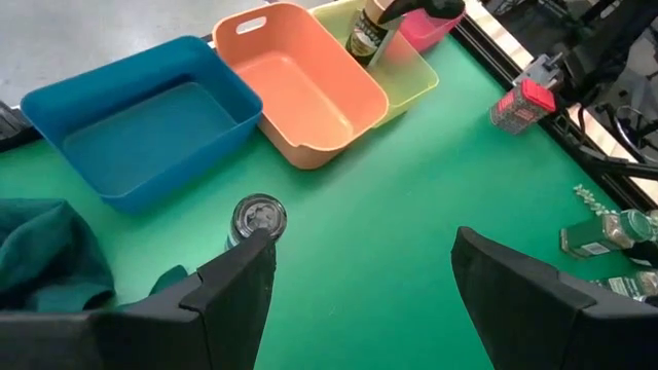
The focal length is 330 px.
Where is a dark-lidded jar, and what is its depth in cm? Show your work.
Position in the image: (256, 218)
Opposite edges: (231, 223), (284, 212)
Size in the image = sqrt((284 - 231)**2 + (223 - 212)**2) = 54 px
Actual size ~ 4.5 cm
Distance = focal length * actual size / size in the image = 330 * 4.5 / 54 = 27.5 cm
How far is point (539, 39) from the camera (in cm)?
229.2
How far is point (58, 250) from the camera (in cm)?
27.0
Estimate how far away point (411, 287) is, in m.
0.42
